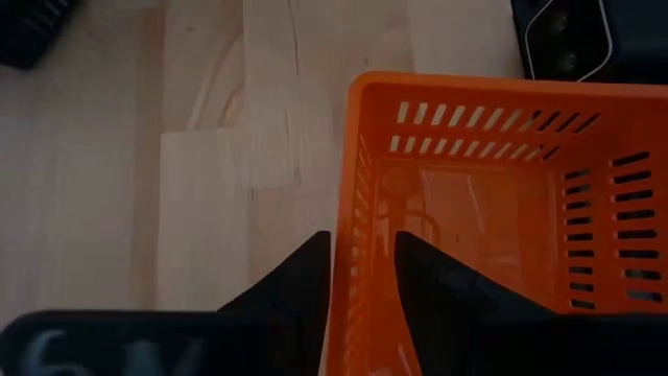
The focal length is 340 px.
Work out how far pixel (535, 248) is from the camera's viewpoint. I need it in cm. Answer in JSON. Answer: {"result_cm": 16.0}
the depth at pixel (23, 306) in cm? Answer in JSON. Answer: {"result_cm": 16.7}
please estimate depth for pixel (245, 251)
I need it in cm. Answer in JSON. Answer: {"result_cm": 16.8}
depth from camera for pixel (264, 200)
I need it in cm. Answer in JSON. Answer: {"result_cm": 17.2}
Give the 3D distance separating pixel (211, 250) and pixel (264, 200). I need it in cm. Answer in JSON. Answer: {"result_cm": 3.6}
